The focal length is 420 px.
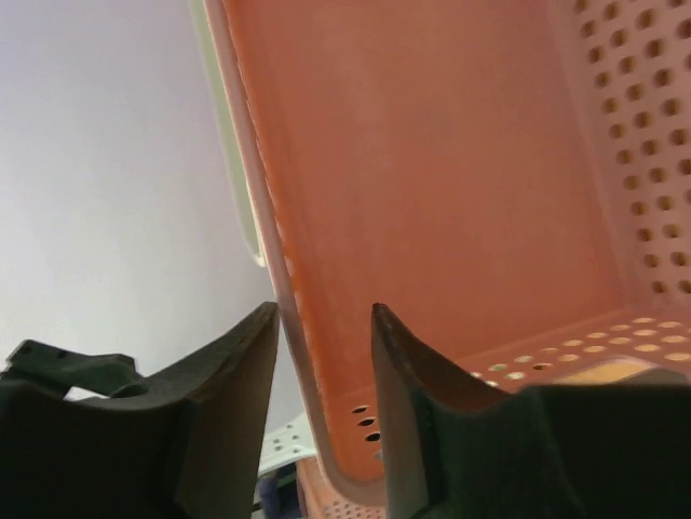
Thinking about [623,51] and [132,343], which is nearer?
[623,51]

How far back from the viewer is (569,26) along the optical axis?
9.55 inches

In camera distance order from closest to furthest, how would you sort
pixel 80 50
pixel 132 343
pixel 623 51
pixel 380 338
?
pixel 380 338
pixel 623 51
pixel 80 50
pixel 132 343

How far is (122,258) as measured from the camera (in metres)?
0.757

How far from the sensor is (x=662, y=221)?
22.1 cm

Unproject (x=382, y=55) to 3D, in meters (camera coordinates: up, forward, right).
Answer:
(0.112, 0.233, 0.022)

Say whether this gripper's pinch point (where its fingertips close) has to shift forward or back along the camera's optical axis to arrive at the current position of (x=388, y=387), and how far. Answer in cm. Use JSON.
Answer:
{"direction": "back", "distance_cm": 5.5}

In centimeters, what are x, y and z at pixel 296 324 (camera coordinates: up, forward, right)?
(-2.3, 14.0, -1.5)

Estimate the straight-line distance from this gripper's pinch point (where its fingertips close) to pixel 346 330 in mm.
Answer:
73

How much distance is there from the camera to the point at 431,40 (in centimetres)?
23.7

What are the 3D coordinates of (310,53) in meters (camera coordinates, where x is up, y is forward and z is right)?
(0.109, 0.225, -0.017)

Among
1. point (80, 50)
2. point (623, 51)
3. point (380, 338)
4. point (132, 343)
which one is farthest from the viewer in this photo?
point (132, 343)

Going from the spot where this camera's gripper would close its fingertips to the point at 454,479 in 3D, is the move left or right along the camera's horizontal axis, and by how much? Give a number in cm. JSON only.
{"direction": "right", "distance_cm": 2.0}

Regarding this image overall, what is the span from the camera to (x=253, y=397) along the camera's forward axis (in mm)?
102

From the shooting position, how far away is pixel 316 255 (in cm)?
22.0

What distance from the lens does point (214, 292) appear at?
824mm

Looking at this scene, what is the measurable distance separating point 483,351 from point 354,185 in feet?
0.383

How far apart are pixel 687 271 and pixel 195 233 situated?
0.732 metres

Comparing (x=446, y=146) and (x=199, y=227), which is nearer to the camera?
(x=446, y=146)

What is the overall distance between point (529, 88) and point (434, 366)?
0.217m

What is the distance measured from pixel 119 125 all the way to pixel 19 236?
24.9 centimetres

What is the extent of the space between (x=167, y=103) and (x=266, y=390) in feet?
2.384

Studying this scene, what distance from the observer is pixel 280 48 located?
0.724ft

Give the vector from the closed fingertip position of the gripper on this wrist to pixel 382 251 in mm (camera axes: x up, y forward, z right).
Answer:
(22, 77, 28)

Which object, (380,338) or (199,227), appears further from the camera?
(199,227)

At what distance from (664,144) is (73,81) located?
0.787m

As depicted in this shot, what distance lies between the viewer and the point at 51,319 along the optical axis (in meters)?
0.744
